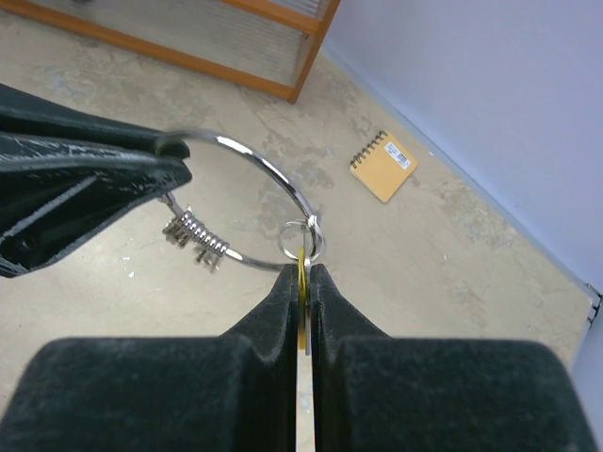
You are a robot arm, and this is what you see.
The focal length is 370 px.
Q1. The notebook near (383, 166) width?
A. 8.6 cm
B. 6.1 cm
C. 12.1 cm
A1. A

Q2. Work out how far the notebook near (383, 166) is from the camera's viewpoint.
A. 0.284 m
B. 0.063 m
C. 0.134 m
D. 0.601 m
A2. D

